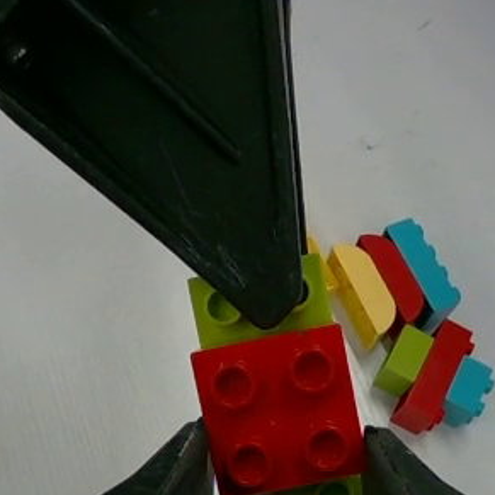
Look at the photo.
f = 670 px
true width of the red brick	0.03 m.
